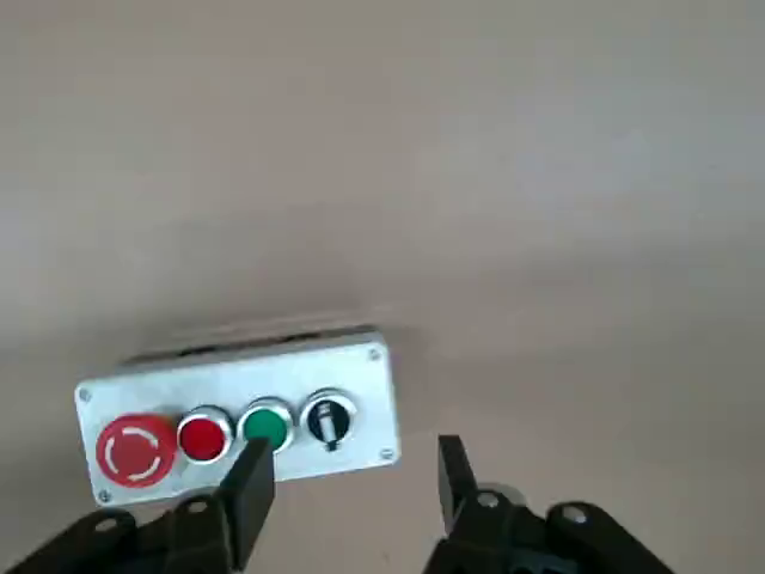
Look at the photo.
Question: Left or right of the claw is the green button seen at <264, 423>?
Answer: left

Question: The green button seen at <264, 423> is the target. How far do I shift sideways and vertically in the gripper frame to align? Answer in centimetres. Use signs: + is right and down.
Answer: [-5.5, 2.7]

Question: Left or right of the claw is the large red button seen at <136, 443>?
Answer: left

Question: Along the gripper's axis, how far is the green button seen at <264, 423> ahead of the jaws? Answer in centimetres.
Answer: 8.6

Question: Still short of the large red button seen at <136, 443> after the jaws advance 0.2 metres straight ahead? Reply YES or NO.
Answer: NO

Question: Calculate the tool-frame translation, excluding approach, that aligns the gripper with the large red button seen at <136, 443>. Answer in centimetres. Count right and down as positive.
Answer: [-11.6, 3.1]

